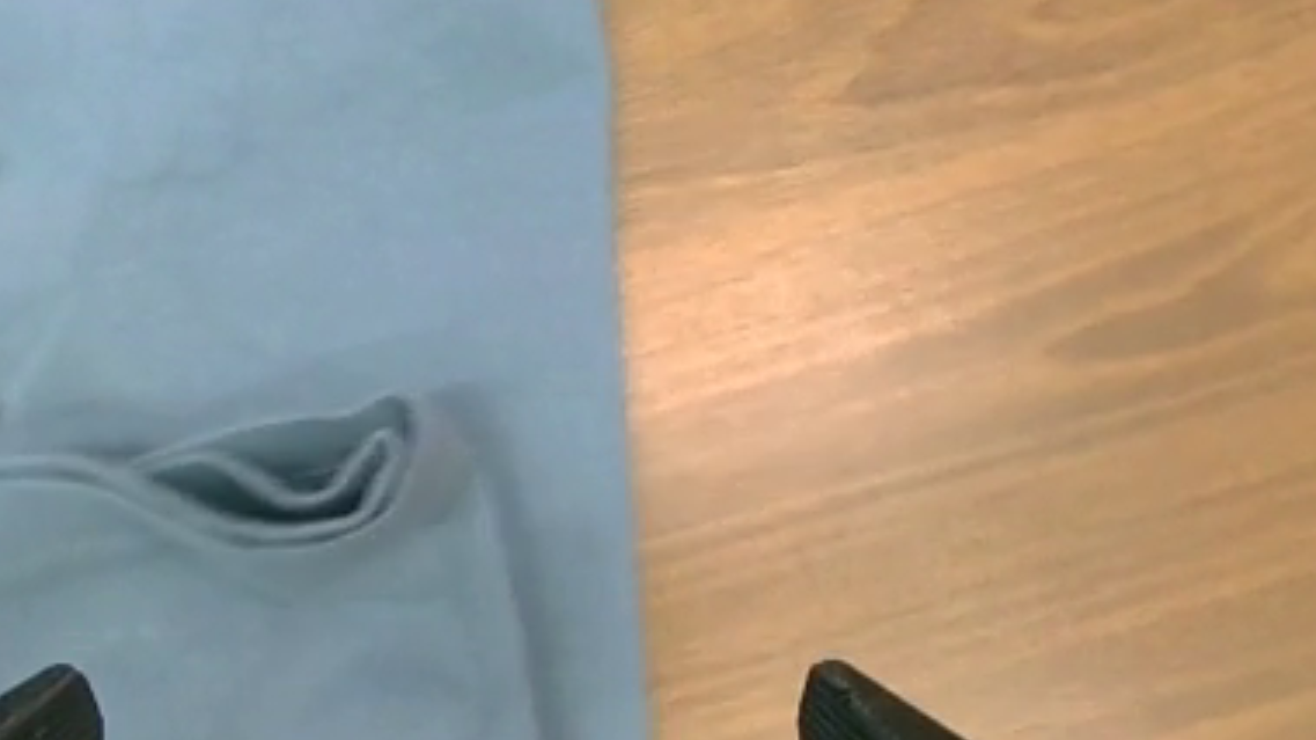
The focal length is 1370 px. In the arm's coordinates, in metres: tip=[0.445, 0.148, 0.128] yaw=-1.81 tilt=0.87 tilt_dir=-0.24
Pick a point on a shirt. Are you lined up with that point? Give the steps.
Shirt: at (5, 95)
Where the gripper would land, going straight down: (463, 622)
Error right in the picture ≈ -0.086 m
Error up in the picture ≈ 0.101 m
Picture right, in the arm's axes = (cos(yaw), sin(yaw)) = (cos(-1.81), sin(-1.81)) = (-0.237, -0.972)
Picture up, in the arm's axes = (-sin(yaw), cos(yaw)) = (0.972, -0.237)
Move = error right * picture right + error up * picture up = -0.086 * (-0.237, -0.972) + 0.101 * (0.972, -0.237) = (0.119, 0.060) m
Goal = tip + move = (0.445, 0.148) + (0.119, 0.060) = (0.564, 0.208) m
Length of the move = sqrt(0.119^2 + 0.060^2) = 0.133 m
Lined up (within 0.02 m)? 0.133 >= 0.02, so no
